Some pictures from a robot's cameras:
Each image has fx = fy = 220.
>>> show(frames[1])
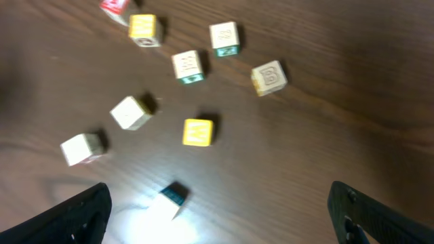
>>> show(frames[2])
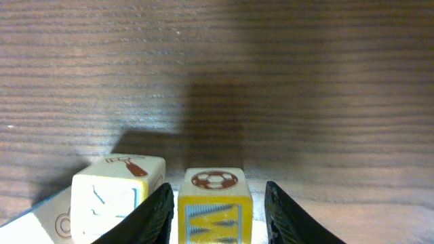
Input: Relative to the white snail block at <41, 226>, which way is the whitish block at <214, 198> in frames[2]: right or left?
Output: Right
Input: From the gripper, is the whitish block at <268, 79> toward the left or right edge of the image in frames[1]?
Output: Right
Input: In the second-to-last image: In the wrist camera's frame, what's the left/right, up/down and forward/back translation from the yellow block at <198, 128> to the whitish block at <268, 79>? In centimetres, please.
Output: 8.1 cm right; 5.6 cm up; 0.4 cm back
